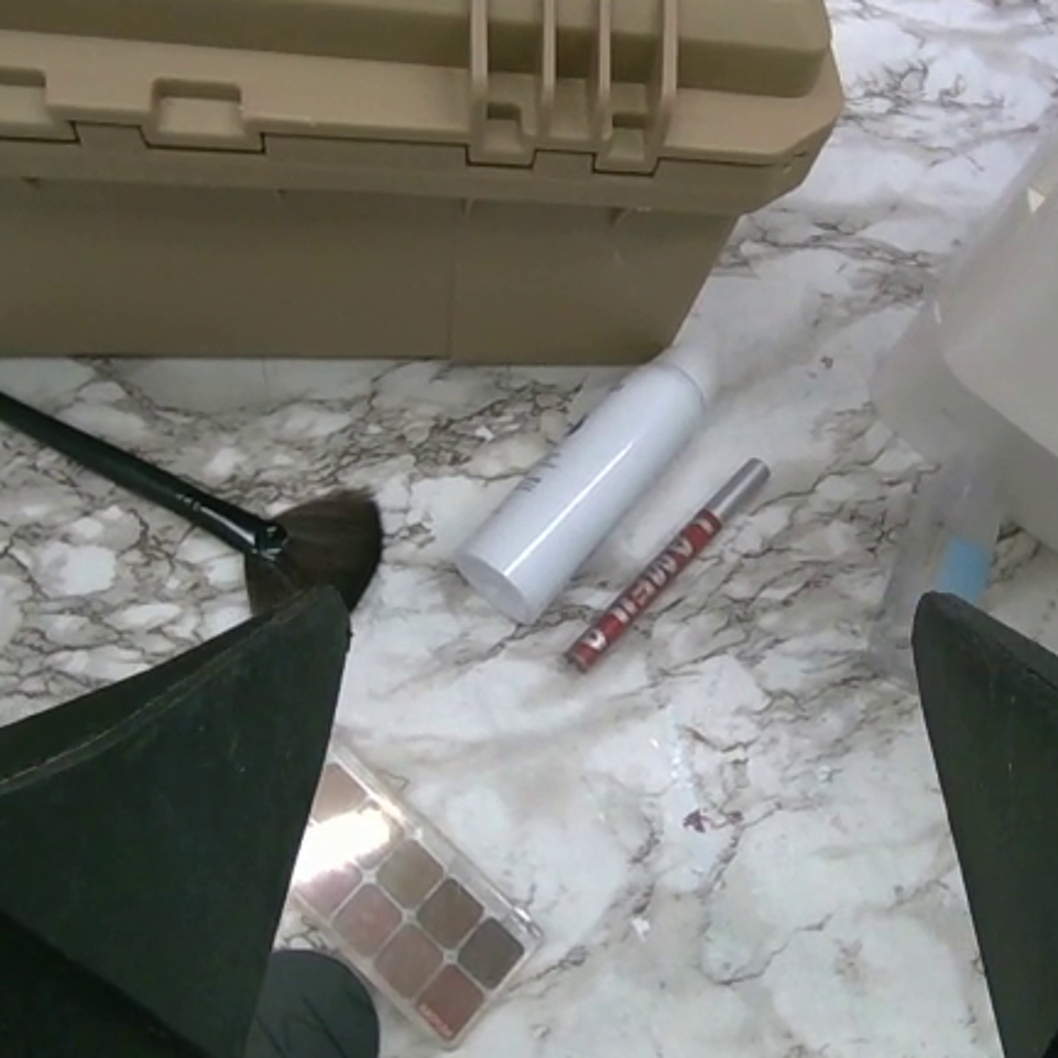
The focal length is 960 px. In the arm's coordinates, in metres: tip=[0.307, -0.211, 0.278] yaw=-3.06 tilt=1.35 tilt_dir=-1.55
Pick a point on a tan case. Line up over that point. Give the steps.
Tan case: at (471, 126)
Where the gripper would land: (491, 831)
Gap right in the image ≈ -0.035 m
Gap up in the image ≈ 0.170 m
Image right, in the arm's axes = (cos(yaw), sin(yaw)) = (cos(-3.06), sin(-3.06)) = (-0.997, -0.082)
Image up, in the arm's axes = (-sin(yaw), cos(yaw)) = (0.082, -0.997)
Move = gap right × image right + gap up × image up = -0.035 × (-0.997, -0.082) + 0.170 × (0.082, -0.997) = (0.049, -0.167) m
Goal = tip + move = (0.307, -0.211) + (0.049, -0.167) = (0.356, -0.378) m
Length of the move = √(0.049² + (-0.167)²) = 0.174 m
Lined up already (within 0.02 m)? 0.174 ≥ 0.02, so no
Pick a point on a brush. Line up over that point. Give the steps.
Brush: at (324, 542)
Where the gripper would land: (491, 831)
Gap right in the image ≈ -0.078 m
Gap up in the image ≈ 0.111 m
Image right, in the arm's axes = (cos(yaw), sin(yaw)) = (cos(-3.06), sin(-3.06)) = (-0.997, -0.082)
Image up, in the arm's axes = (-sin(yaw), cos(yaw)) = (0.082, -0.997)
Move = gap right × image right + gap up × image up = -0.078 × (-0.997, -0.082) + 0.111 × (0.082, -0.997) = (0.087, -0.104) m
Goal = tip + move = (0.307, -0.211) + (0.087, -0.104) = (0.394, -0.315) m
Length of the move = √(0.087² + (-0.104)²) = 0.136 m
Lined up already (within 0.02 m)? 0.136 ≥ 0.02, so no
